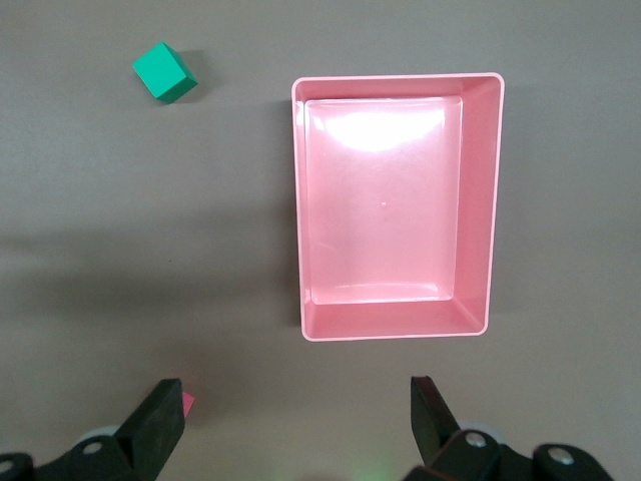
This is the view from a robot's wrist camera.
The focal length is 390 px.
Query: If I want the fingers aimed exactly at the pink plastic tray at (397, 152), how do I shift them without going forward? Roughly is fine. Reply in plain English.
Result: The end effector points straight at the pink plastic tray after shifting 12 centimetres to the right and 14 centimetres up.
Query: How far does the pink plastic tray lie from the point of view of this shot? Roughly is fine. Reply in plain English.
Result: The pink plastic tray appears at a camera distance of 55 centimetres.
